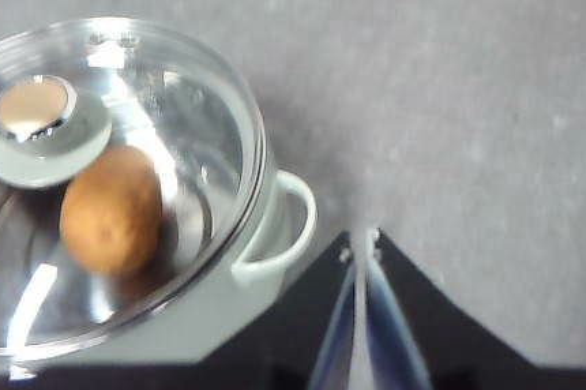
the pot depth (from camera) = 0.376 meters
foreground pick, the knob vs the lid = the knob
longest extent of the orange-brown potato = 0.089 meters
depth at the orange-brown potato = 0.402 meters
